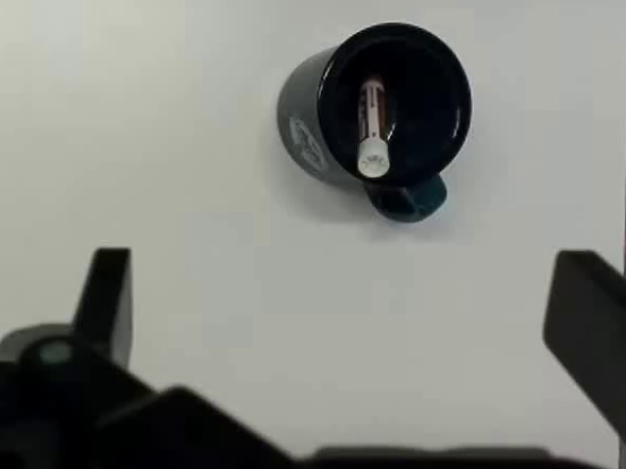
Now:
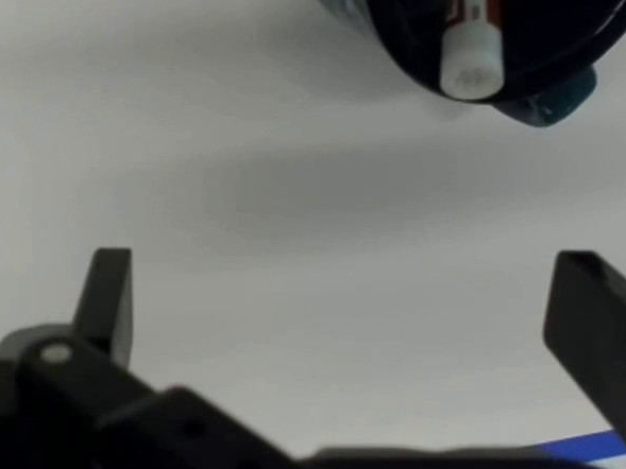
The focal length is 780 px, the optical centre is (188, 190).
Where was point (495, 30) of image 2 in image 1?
[384, 143]
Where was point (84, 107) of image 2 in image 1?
[154, 211]
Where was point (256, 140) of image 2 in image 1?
[257, 243]
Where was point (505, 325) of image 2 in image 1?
[432, 403]
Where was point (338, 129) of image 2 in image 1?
[308, 241]
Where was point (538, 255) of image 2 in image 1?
[448, 347]
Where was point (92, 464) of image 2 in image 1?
on the gripper
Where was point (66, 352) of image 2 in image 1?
on the gripper
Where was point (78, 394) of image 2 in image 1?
on the gripper
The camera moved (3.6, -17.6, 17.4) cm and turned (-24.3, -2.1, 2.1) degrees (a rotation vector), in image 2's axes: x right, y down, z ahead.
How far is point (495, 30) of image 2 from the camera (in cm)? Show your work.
Match in image 1: (384, 143)
Lens distortion: small
Without the rotation = (384, 143) rotated by (24.3, 2.1, -2.1) degrees = (434, -232)
Disparity in y = -232 - 30 = -262 px
Pixels from centre = -232 - 190 = -422 px
Depth = (focal length * move down - pixels from centre * move ahead) / disparity = (780 * (-17.6) - (-422) * 17.4) / (-262) = (-13728 - (-7342.8)) / (-262) = -6385.2 / (-262) = 24.4 cm
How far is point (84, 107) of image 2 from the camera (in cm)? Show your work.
Match in image 1: (154, 211)
Lens distortion: small
Without the rotation = (154, 211) rotated by (24.3, 2.1, -2.1) degrees = (176, -136)
Disparity in y = -136 - 107 = -243 px
Pixels from centre = -136 - 190 = -326 px
Depth = (focal length * move down - pixels from centre * move ahead) / disparity = (780 * (-17.6) - (-326) * 17.4) / (-243) = (-13728 - (-5672.4)) / (-243) = -8055.6 / (-243) = 33.2 cm
